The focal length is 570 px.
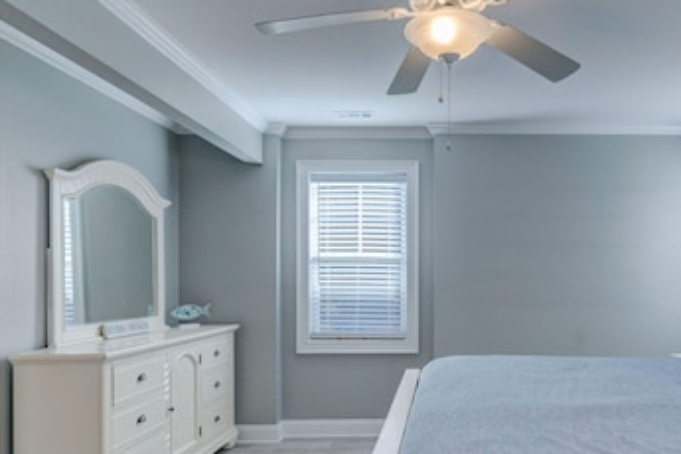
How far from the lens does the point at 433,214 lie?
4525mm

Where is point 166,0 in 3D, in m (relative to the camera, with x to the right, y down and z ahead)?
(-0.70, -0.94, 2.69)

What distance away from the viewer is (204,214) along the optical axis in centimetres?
474

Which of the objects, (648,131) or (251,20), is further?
(648,131)

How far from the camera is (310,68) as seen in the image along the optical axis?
11.1 feet

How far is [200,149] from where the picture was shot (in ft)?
15.6

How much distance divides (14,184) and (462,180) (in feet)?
9.21

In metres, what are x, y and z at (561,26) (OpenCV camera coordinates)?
(1.03, -0.93, 2.58)

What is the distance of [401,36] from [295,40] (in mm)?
536

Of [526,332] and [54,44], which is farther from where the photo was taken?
[526,332]

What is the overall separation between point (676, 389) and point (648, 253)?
256 centimetres

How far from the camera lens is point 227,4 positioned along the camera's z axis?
2.69 metres

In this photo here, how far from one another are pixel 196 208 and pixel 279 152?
77 centimetres

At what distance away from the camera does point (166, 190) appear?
4.60 m

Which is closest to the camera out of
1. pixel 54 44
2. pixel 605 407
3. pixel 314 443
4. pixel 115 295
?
pixel 605 407

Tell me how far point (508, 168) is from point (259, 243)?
2.03 m

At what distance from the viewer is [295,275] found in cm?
474

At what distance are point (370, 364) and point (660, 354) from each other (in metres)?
2.30

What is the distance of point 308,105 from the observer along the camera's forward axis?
4132 mm

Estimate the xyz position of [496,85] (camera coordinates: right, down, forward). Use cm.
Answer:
(97, -86, 345)

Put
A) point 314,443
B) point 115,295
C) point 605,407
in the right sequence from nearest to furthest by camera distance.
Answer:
point 605,407 → point 115,295 → point 314,443

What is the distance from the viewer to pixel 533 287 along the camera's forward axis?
13.9ft

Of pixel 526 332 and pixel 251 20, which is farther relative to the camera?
pixel 526 332
